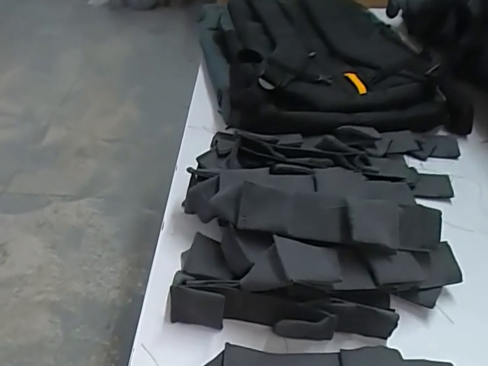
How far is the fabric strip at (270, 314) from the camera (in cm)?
38.7
